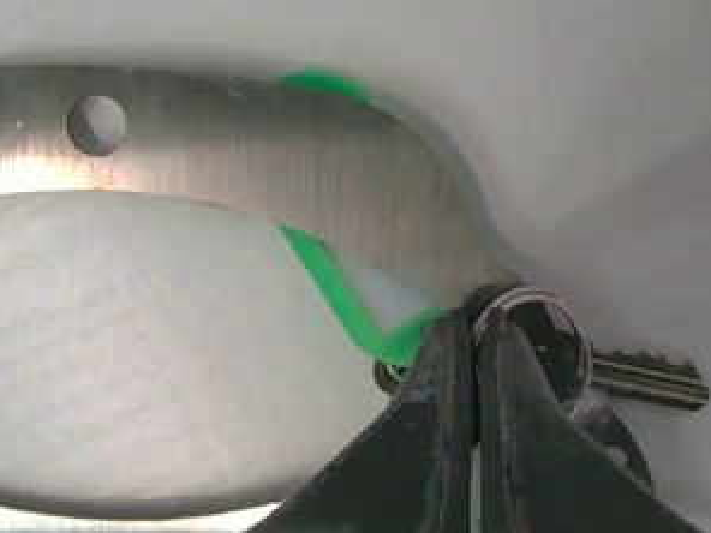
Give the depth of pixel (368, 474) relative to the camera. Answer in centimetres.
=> 9.3 cm
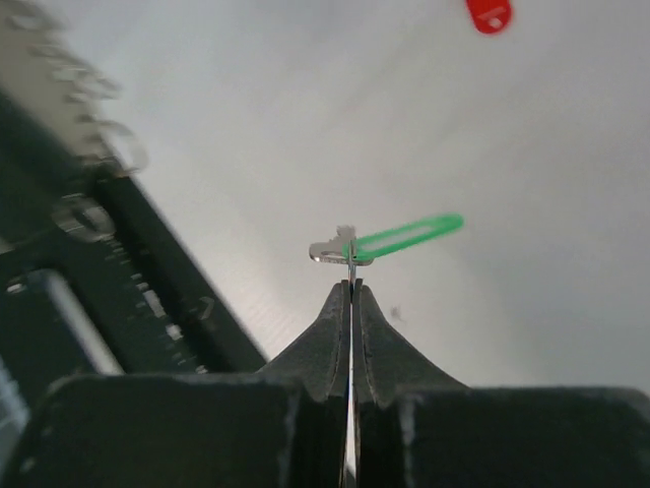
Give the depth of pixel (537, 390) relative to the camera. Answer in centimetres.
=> 3.2 cm
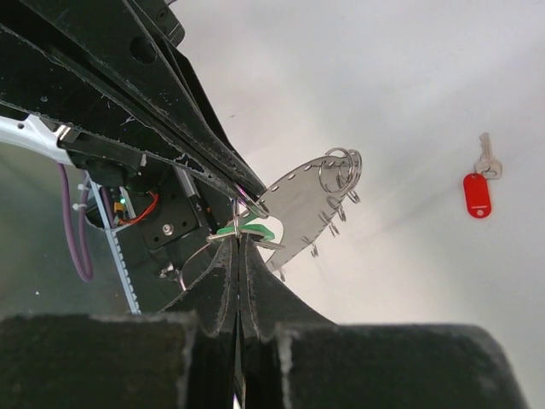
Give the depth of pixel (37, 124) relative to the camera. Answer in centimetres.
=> 31.6 cm
